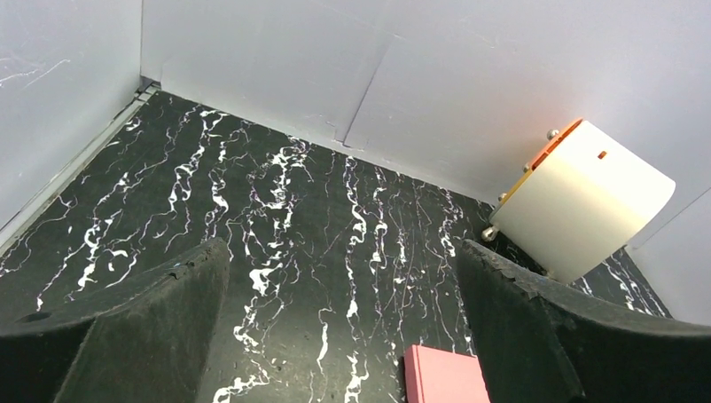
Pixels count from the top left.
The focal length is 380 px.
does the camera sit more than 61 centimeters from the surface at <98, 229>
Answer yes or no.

No.

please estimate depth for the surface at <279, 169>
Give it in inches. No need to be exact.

Roughly 26 inches.

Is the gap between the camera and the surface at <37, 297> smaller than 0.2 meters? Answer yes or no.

No.

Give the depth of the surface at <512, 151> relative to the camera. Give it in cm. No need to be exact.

Roughly 79 centimeters from the viewpoint.

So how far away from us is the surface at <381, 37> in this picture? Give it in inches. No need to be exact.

Somewhere near 26 inches.

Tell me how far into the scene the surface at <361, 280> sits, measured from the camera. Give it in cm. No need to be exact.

Close to 54 centimeters.

